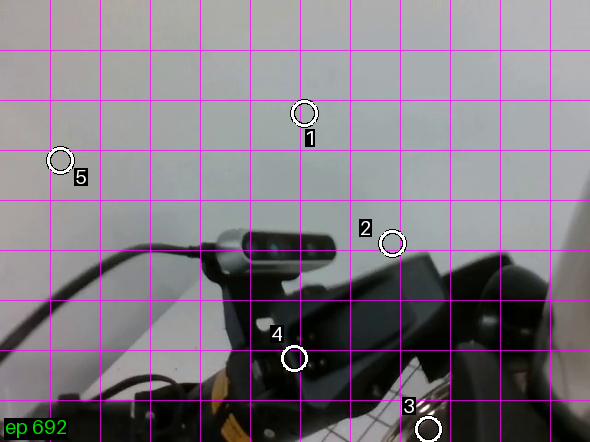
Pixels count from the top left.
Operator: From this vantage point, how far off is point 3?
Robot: Around 42.4 centimeters.
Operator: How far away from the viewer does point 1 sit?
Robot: The depth is 63.5 centimeters.
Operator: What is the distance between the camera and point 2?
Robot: About 71.8 centimeters from the camera.
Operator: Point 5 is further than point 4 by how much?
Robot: Looks like 94.9 centimeters.
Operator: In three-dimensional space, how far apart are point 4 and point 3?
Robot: It comes to 25.4 centimeters.
